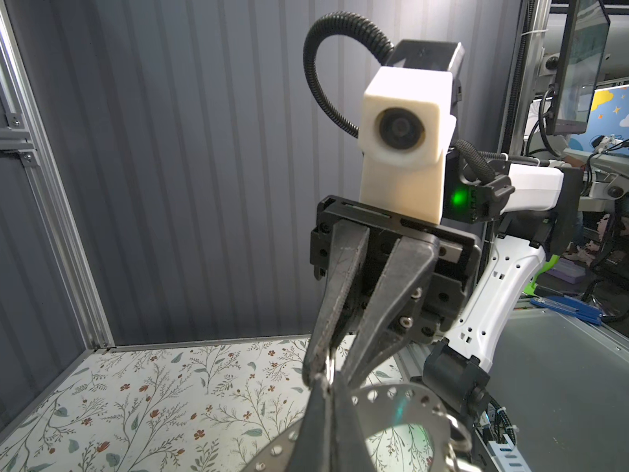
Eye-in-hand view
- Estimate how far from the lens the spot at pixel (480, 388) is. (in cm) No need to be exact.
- I'd say 37cm.
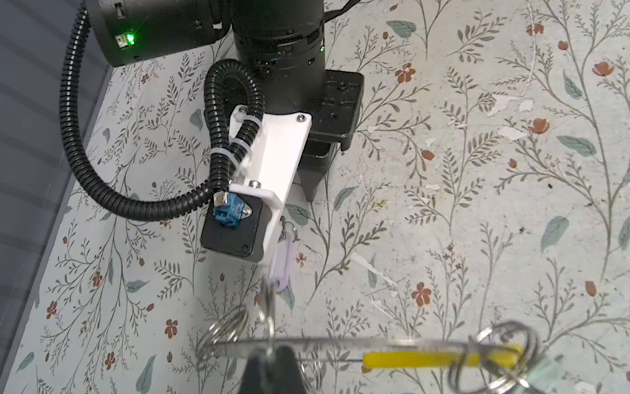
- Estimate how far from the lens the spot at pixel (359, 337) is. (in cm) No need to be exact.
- I'd say 34cm.
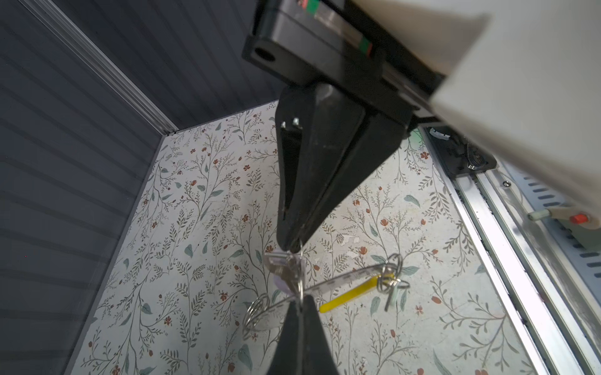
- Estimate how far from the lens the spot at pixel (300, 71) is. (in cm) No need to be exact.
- I'd say 8cm.
